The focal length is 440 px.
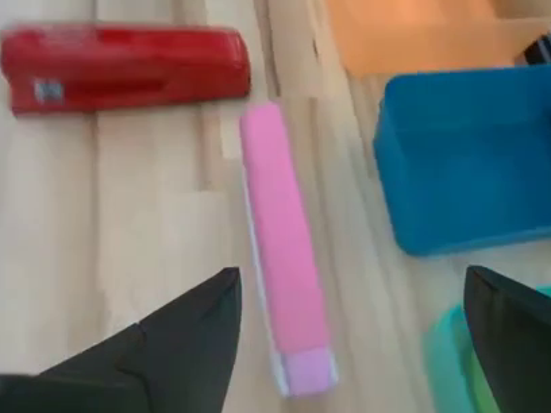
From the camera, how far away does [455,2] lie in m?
0.420

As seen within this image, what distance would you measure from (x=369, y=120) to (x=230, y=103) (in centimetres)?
11.7

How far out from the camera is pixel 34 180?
0.336 m

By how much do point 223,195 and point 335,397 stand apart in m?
0.166

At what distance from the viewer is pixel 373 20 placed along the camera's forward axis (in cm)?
40.6

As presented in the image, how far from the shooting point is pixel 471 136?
1.185 ft

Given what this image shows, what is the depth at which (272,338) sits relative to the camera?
279 millimetres

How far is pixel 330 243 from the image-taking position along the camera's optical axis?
328 millimetres

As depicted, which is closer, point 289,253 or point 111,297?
point 289,253

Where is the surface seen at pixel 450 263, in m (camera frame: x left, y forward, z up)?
(-0.135, 0.326, -0.044)

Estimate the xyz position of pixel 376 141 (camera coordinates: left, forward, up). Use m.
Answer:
(-0.080, 0.340, 0.051)

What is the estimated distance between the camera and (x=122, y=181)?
339mm

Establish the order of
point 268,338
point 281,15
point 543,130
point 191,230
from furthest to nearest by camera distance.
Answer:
point 281,15 → point 543,130 → point 191,230 → point 268,338

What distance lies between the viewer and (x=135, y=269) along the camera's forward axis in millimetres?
316

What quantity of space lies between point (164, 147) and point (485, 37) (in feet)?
0.901

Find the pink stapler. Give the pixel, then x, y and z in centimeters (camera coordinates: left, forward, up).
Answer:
[284,282], at (-0.6, 25.7, -4.5)

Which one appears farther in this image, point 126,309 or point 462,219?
point 462,219

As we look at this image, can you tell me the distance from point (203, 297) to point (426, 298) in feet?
0.873
